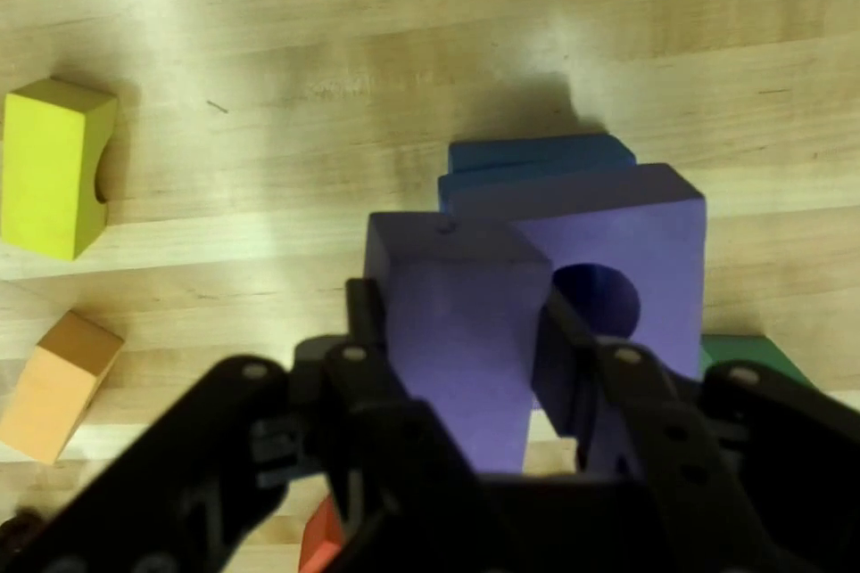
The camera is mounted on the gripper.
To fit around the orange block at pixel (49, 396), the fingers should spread 40 mm.
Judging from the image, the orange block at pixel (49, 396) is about 85 mm long.
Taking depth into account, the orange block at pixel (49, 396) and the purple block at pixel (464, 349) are 279 mm apart.
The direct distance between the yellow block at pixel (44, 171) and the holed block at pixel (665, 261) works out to 256 mm.
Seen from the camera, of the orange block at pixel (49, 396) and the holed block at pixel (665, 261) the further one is the orange block.
